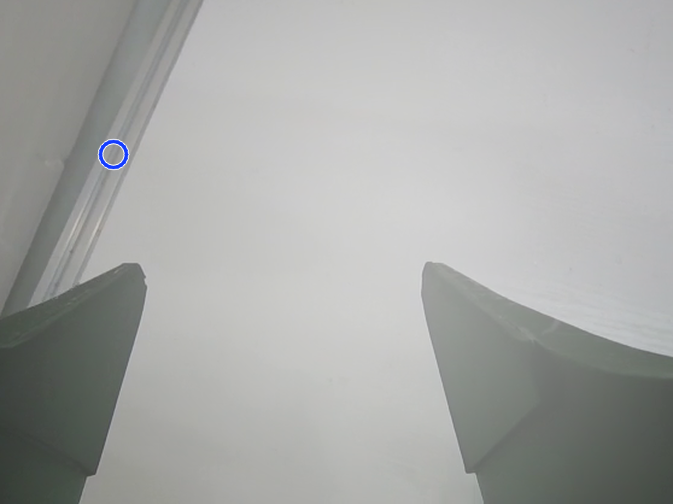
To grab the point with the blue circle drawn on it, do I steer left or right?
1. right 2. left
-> 2.
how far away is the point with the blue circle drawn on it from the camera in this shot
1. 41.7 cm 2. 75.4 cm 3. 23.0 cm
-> 1.
